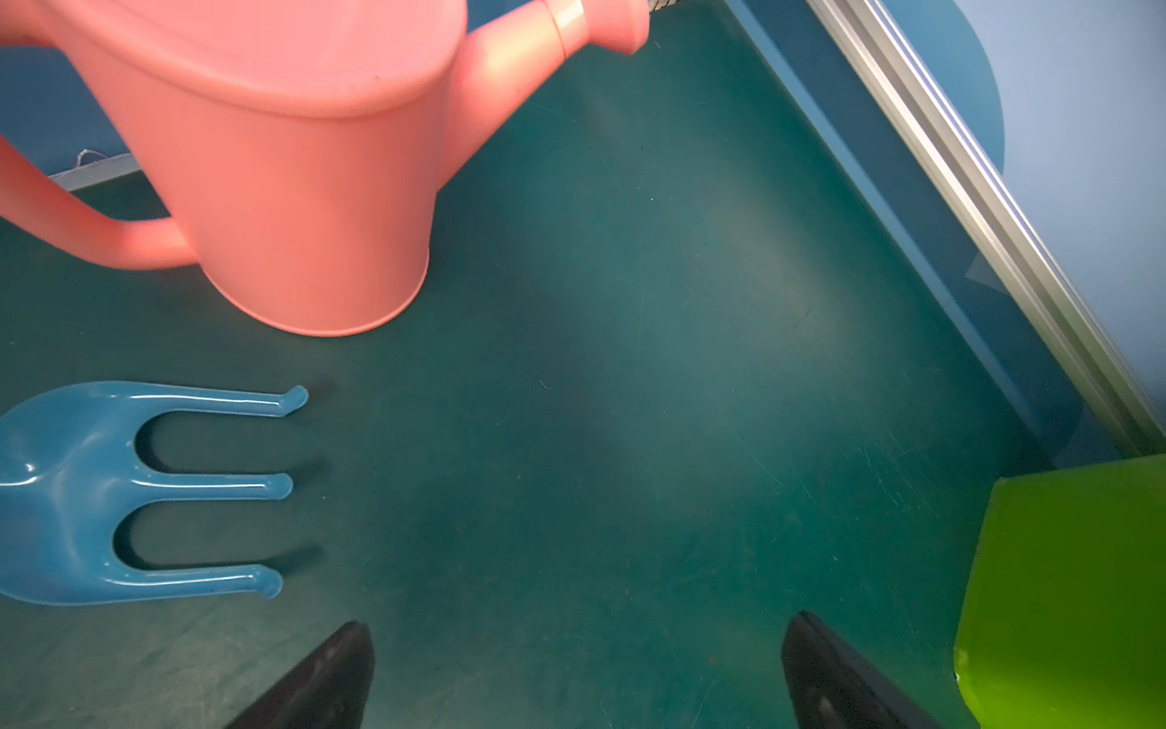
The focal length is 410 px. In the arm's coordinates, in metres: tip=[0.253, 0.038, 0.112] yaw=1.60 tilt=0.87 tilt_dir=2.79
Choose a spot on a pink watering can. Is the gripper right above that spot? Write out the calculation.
Pink watering can: pixel (297, 117)
Going straight down, the gripper lands at: (475, 589)
Error right in the picture ≈ -0.071 m
Error up in the picture ≈ 0.101 m
Picture right, in the arm's axes = (cos(yaw), sin(yaw)) = (cos(1.60), sin(1.60)) = (-0.029, 1.000)
Picture up, in the arm's axes = (-sin(yaw), cos(yaw)) = (-1.000, -0.029)
Move = error right * picture right + error up * picture up = -0.071 * (-0.029, 1.000) + 0.101 * (-1.000, -0.029) = (-0.099, -0.074) m
Target = tip + move = (0.253, 0.038) + (-0.099, -0.074) = (0.154, -0.036) m
Distance to move = sqrt((-0.099)^2 + (-0.074)^2) = 0.124 m
Lined up (within 0.02 m)? 0.124 >= 0.02, so no
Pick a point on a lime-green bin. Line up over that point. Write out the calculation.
Lime-green bin: pixel (1022, 651)
Going straight down, the gripper lands at: (475, 589)
Error right in the picture ≈ 0.371 m
Error up in the picture ≈ -0.050 m
Picture right, in the arm's axes = (cos(yaw), sin(yaw)) = (cos(1.60), sin(1.60)) = (-0.029, 1.000)
Picture up, in the arm's axes = (-sin(yaw), cos(yaw)) = (-1.000, -0.029)
Move = error right * picture right + error up * picture up = 0.371 * (-0.029, 1.000) + (-0.050) * (-1.000, -0.029) = (0.039, 0.372) m
Target = tip + move = (0.253, 0.038) + (0.039, 0.372) = (0.292, 0.410) m
Distance to move = sqrt(0.039^2 + 0.372^2) = 0.374 m
Lined up before the move (within 0.02 m)? 0.374 >= 0.02, so no
